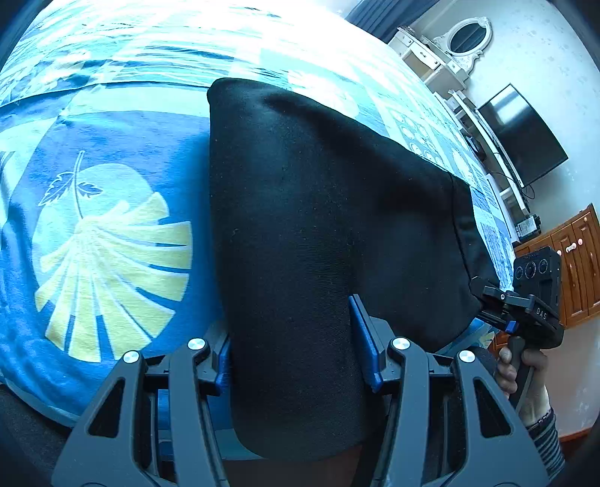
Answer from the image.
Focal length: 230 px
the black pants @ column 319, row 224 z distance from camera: 0.120 metres
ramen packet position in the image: no ramen packet visible
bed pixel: column 112, row 232
